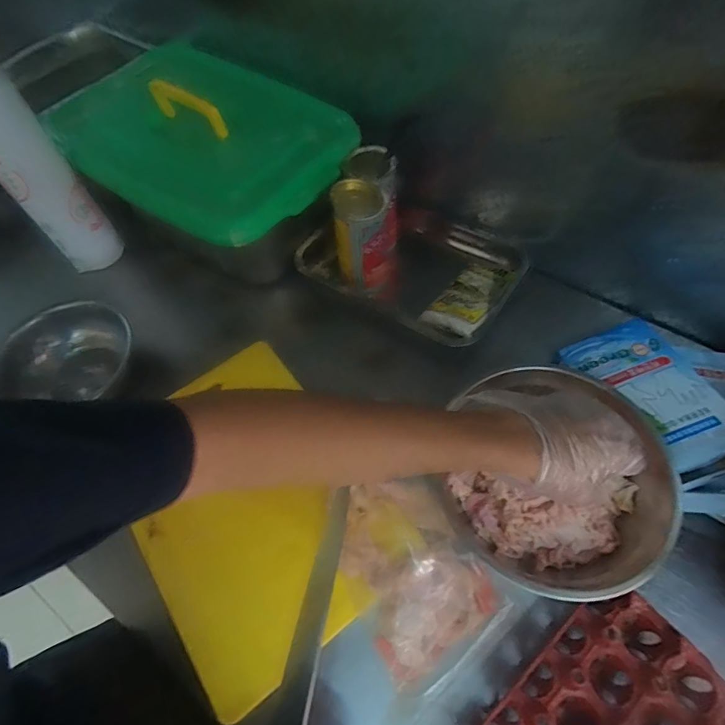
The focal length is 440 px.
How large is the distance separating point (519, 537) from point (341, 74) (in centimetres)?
61.6

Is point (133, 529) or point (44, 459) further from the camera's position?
point (133, 529)

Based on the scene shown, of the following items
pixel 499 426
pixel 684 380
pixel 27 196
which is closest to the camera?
pixel 499 426

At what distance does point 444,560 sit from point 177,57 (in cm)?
76.1

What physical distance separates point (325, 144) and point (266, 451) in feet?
1.537

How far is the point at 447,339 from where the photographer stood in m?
0.568

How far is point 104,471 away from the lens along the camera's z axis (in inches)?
9.11

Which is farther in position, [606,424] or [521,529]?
[521,529]

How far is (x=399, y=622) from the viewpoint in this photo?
0.416 meters

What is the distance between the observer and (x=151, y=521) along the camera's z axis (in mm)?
473

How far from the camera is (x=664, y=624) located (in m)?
0.388

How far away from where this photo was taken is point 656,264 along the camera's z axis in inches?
21.17

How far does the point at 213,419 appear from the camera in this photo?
266 mm

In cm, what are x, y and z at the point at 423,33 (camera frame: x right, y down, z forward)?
(6.9, -37.7, 50.6)

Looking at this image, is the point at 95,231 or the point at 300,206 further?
the point at 95,231

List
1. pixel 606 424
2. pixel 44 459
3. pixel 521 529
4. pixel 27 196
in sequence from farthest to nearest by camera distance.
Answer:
pixel 27 196, pixel 521 529, pixel 606 424, pixel 44 459

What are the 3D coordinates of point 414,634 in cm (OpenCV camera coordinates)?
(4.9, 25.5, 40.7)

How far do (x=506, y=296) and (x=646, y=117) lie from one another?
0.234 m

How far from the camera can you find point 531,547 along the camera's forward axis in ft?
1.475

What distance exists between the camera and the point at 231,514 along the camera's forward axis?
47.7 cm

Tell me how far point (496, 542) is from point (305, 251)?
0.469 metres

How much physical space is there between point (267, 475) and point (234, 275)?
46.1 centimetres

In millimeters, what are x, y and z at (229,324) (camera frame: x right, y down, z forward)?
(-204, -58, 673)
